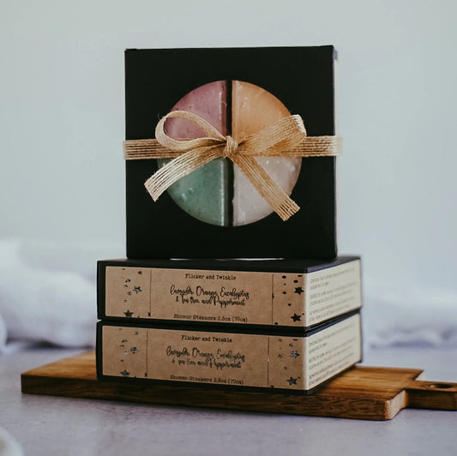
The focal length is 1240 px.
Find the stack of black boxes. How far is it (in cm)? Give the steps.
Pixel: (228, 234)
Endpoints: (228, 386), (233, 49)
Span in pixels = √((233 − 228)² + (386 − 49)²) = 337 px
True span ≈ 15.1 cm
Distance from the camera = focal length × true span ÷ span in pixels = 1240 × 15.1 ÷ 337 = 55.6 cm
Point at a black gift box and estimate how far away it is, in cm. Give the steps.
Pixel: (281, 82)
Endpoints: (228, 48), (235, 257)
Span in pixels = √((235 − 228)² + (257 − 48)²) = 209 px
True span ≈ 9.5 cm
Distance from the camera = focal length × true span ÷ span in pixels = 1240 × 9.5 ÷ 209 = 56.4 cm
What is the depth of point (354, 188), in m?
0.702
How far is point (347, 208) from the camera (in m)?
0.704
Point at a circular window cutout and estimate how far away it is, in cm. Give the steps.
Pixel: (221, 175)
Endpoints: (225, 225), (231, 81)
Span in pixels = √((231 − 225)² + (225 − 81)²) = 144 px
True span ≈ 6.5 cm
Distance from the camera = focal length × true span ÷ span in pixels = 1240 × 6.5 ÷ 144 = 56.0 cm
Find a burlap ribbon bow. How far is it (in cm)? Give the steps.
Pixel: (233, 150)
Endpoints: (125, 153), (338, 153)
Span in pixels = 338 − 125 = 213 px
True span ≈ 9.5 cm
Distance from the camera = focal length × true span ÷ span in pixels = 1240 × 9.5 ÷ 213 = 55.3 cm
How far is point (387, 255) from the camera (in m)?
0.698
